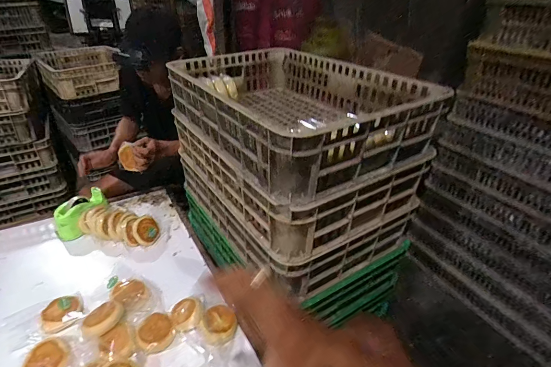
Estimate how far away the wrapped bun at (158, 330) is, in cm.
78.9
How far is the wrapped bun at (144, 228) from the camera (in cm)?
108.7
